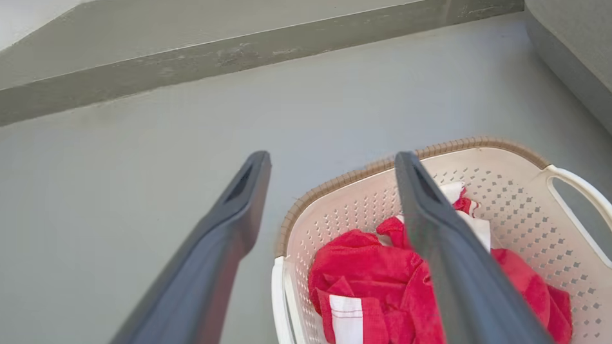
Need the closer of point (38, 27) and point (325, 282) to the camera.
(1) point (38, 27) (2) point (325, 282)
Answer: 2
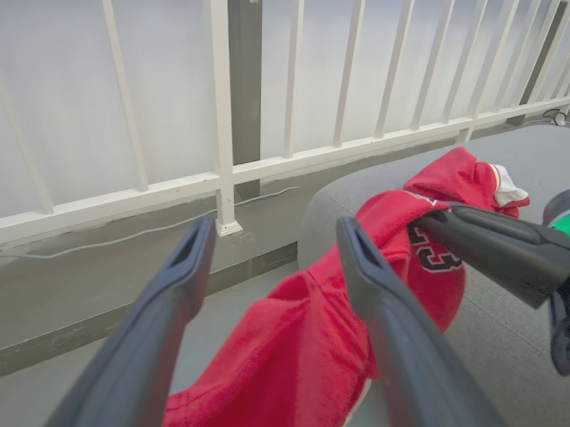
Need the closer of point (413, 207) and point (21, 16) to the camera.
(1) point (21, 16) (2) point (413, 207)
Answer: 2
